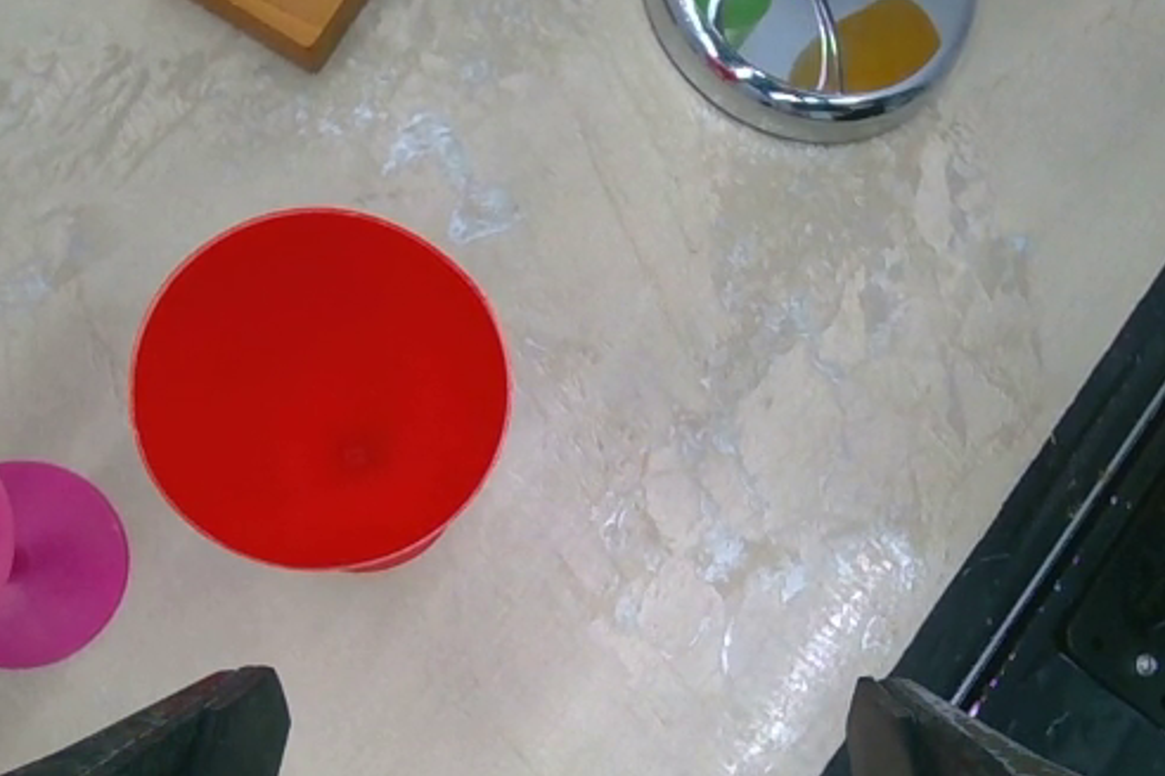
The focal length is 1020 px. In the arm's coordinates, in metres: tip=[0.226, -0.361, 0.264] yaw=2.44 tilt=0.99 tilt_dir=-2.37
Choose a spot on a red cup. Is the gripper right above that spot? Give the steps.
Red cup: at (318, 356)
Going straight down, the gripper lands at: (493, 679)
Gap right in the image ≈ -0.056 m
Gap up in the image ≈ 0.091 m
Image right, in the arm's axes = (cos(yaw), sin(yaw)) = (cos(2.44), sin(2.44)) = (-0.764, 0.645)
Image up, in the arm's axes = (-sin(yaw), cos(yaw)) = (-0.645, -0.764)
Move = gap right · image right + gap up · image up = -0.056 · (-0.764, 0.645) + 0.091 · (-0.645, -0.764) = (-0.016, -0.106) m
Target = tip + move = (0.226, -0.361) + (-0.016, -0.106) = (0.210, -0.467) m
Distance to move = √((-0.016)² + (-0.106)²) = 0.107 m
Lined up (within 0.02 m)? 0.107 ≥ 0.02, so no
